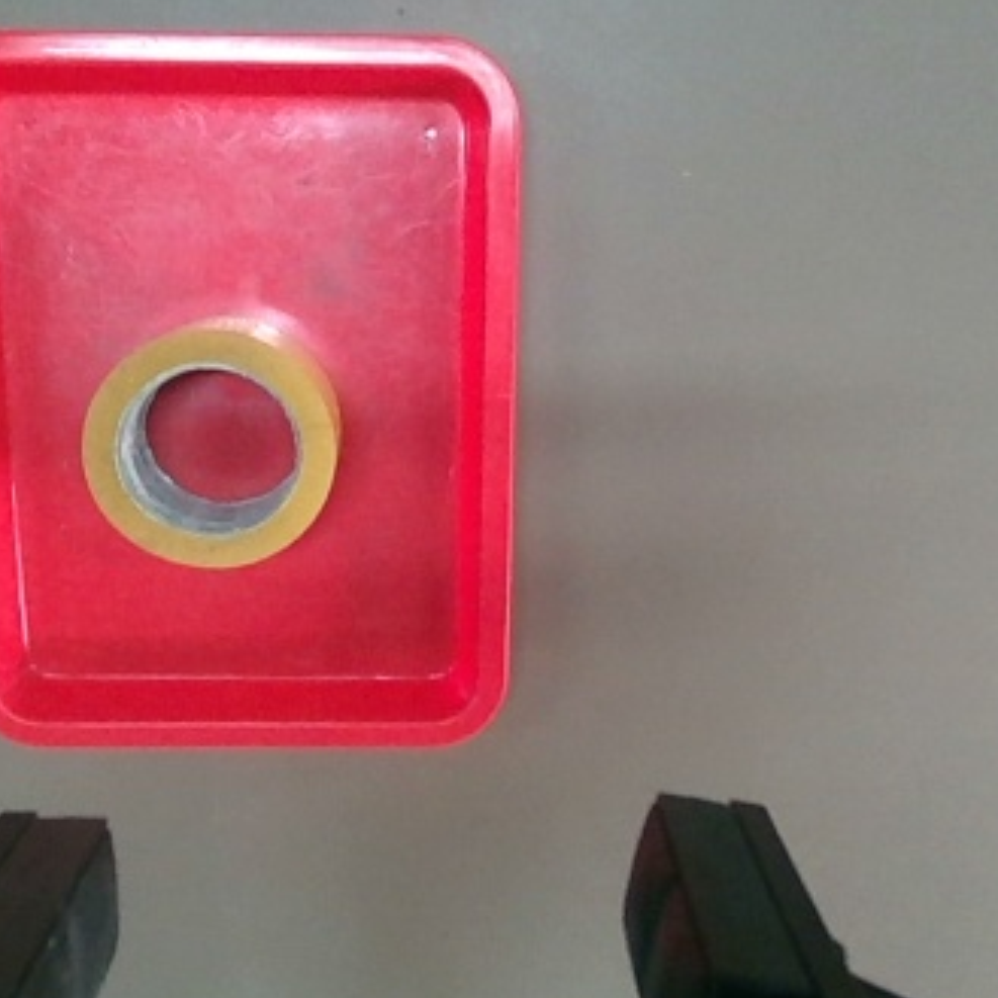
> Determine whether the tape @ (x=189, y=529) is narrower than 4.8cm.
No
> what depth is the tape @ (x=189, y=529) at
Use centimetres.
53.7
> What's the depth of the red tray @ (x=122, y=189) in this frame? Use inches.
21.3
